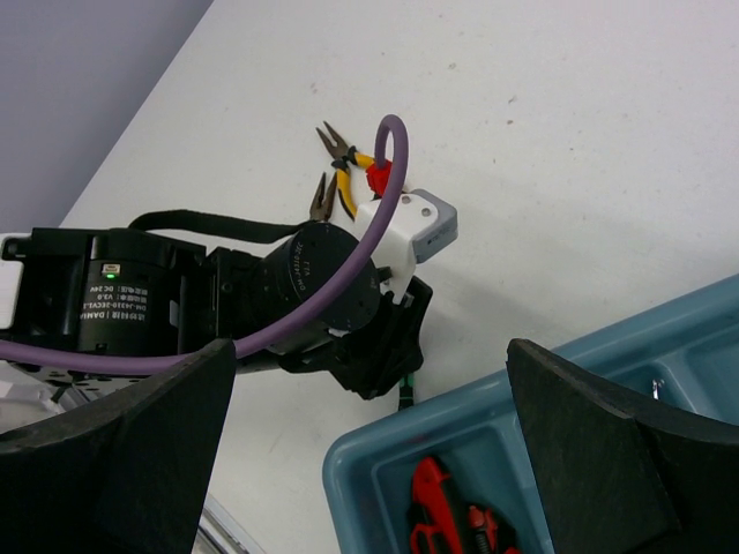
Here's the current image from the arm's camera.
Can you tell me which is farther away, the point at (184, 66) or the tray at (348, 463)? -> point at (184, 66)
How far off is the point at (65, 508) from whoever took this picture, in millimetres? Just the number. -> 68
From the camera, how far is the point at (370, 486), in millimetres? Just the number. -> 340
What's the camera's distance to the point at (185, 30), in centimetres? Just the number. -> 75.7
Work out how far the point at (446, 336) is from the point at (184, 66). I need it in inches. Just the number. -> 23.7
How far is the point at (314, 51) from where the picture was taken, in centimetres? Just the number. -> 60.6
